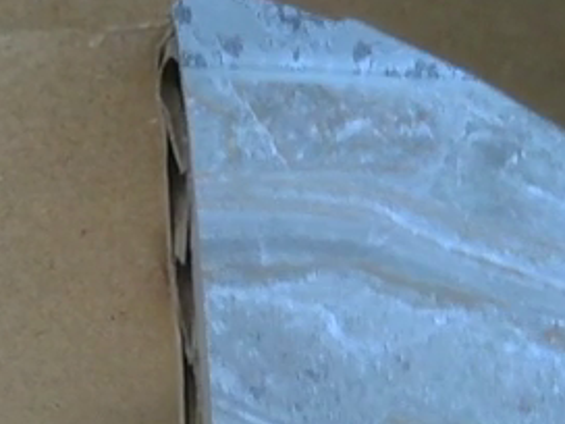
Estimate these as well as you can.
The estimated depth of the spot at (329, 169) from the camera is 35cm.
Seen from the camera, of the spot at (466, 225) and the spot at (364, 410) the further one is the spot at (466, 225).
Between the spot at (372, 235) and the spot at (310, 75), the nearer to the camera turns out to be the spot at (372, 235).
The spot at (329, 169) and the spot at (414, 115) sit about 5cm from each other.
